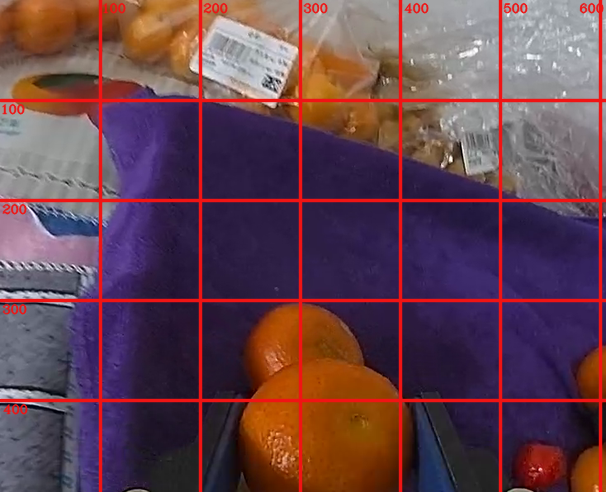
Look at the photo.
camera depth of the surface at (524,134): 29.4 centimeters
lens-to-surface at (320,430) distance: 9.4 centimeters
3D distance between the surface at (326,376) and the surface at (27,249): 13.4 centimeters
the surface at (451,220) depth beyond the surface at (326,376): 16.7 centimeters
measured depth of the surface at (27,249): 17.5 centimeters
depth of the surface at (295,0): 26.5 centimeters
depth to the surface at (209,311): 18.3 centimeters
